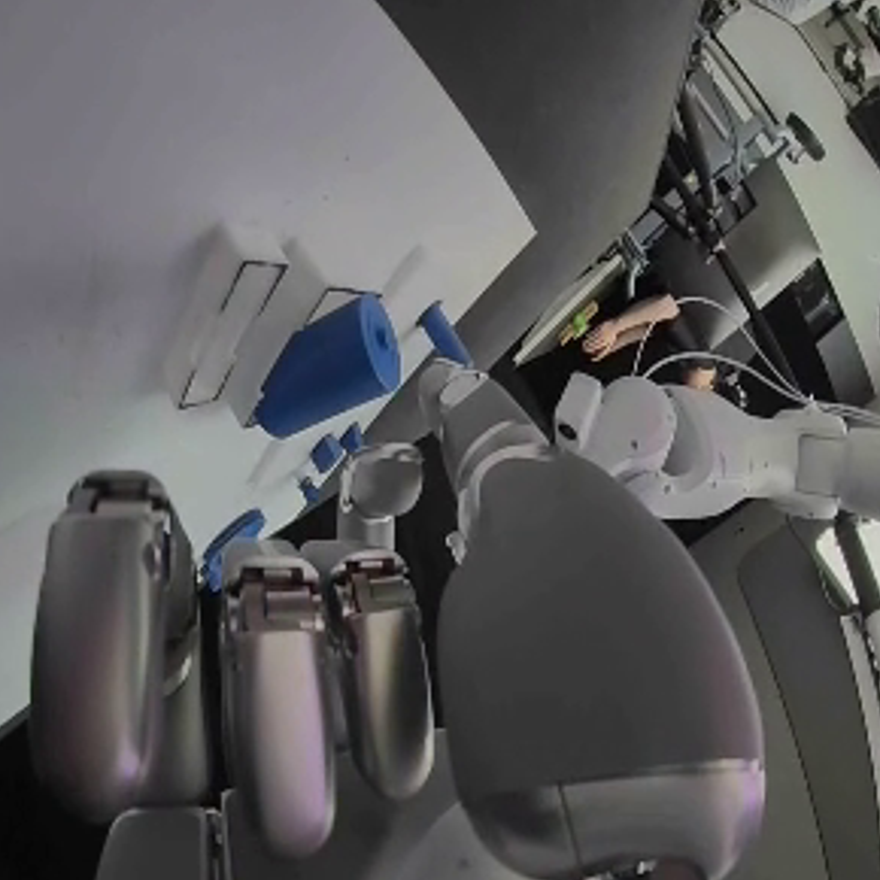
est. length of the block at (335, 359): 0.057 meters
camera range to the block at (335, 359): 0.144 meters
